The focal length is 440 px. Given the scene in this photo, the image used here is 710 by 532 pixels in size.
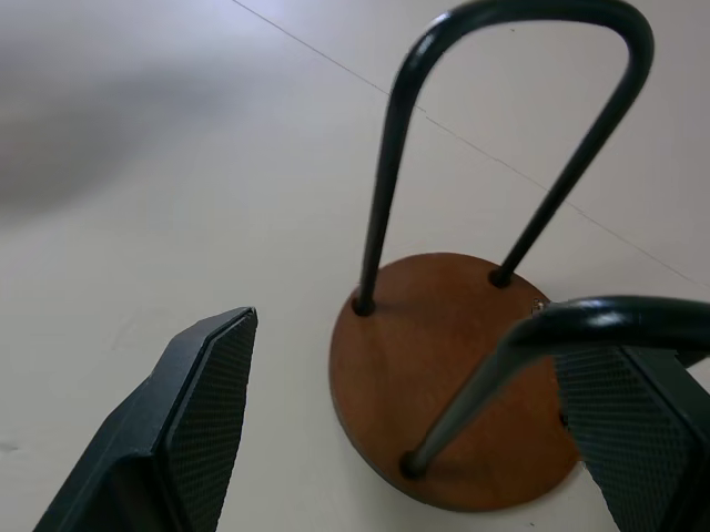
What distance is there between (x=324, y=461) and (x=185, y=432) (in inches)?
3.73

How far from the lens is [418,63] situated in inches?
3.52

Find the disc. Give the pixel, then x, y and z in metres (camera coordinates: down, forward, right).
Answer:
(444,365), at (0.039, 0.171, 0.037)

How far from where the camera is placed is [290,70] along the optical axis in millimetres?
281

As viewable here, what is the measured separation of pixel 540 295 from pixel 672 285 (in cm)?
7.1

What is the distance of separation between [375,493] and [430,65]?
0.425 feet

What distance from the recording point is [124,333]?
6.68 inches

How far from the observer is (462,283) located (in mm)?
193

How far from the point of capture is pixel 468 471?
5.91 inches

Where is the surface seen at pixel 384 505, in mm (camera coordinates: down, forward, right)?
(79, 143, 12)

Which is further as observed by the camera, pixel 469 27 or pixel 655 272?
pixel 655 272

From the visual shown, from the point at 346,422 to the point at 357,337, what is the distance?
3.3 cm

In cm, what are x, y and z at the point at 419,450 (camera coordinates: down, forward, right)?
(5.9, 14.0, 2.3)

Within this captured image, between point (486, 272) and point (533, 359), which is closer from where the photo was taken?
point (533, 359)

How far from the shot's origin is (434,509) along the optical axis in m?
0.144

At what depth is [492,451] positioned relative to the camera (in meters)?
0.154

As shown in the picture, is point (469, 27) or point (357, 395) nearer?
point (469, 27)

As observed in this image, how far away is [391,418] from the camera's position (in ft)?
0.518
